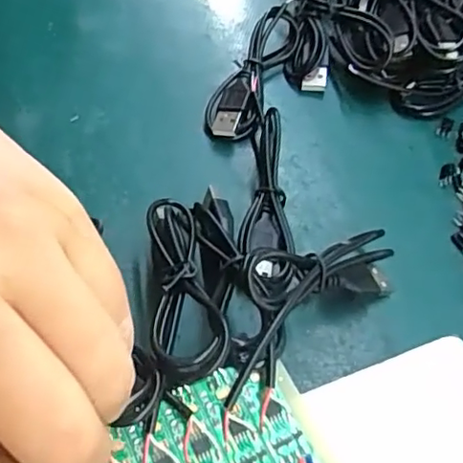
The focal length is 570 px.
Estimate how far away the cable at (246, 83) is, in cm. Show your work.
Opposite edges: (290, 0), (219, 140)
Real size ≈ 8.1 cm
Size in pixels = √((290 − 219)² + (140 − 0)²) = 157 px
Depth = focal length × real size ÷ size in pixels = 570 × 8.1 ÷ 157 = 29.4 cm
